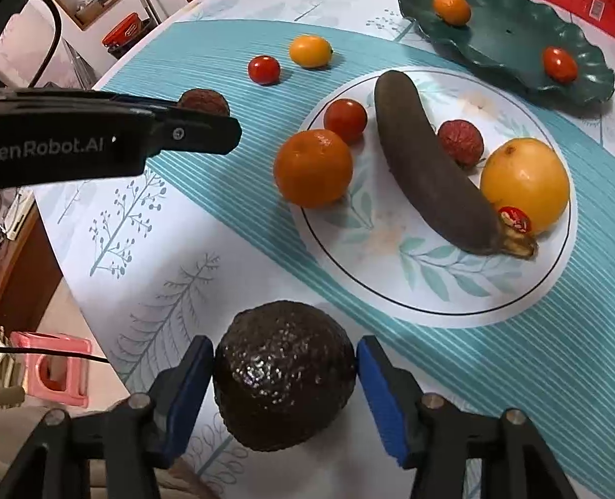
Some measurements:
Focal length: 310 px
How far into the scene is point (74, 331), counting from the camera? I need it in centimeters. 109 centimeters.
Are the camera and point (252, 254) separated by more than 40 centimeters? No.
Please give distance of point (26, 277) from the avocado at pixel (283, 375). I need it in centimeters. 165 centimeters.
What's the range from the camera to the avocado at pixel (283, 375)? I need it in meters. 0.10 meters.
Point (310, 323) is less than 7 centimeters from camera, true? No.
